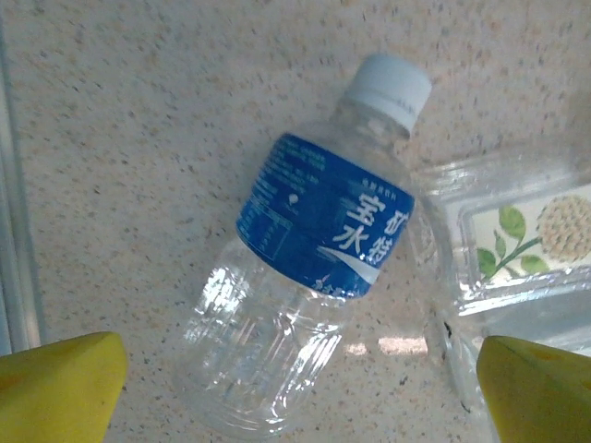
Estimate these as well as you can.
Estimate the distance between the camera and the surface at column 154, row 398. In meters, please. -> 0.209 m
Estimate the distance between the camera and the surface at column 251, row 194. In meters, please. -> 0.146 m
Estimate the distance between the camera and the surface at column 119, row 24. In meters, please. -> 0.174 m
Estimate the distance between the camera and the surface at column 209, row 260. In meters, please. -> 0.193 m
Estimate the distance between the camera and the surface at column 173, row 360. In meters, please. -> 0.204 m
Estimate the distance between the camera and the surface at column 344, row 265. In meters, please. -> 0.128 m
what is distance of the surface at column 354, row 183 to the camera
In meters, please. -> 0.125 m
